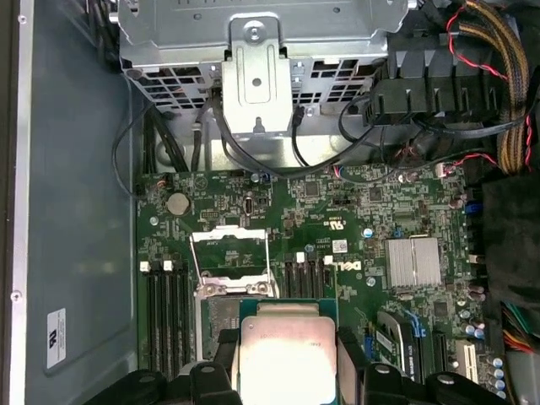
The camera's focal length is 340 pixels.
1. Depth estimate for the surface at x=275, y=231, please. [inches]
12.0 in
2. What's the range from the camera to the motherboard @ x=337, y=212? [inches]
12.1 in
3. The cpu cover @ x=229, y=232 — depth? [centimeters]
26.3 cm
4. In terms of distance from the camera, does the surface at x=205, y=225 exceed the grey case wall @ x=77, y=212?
yes
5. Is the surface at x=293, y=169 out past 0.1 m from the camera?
yes
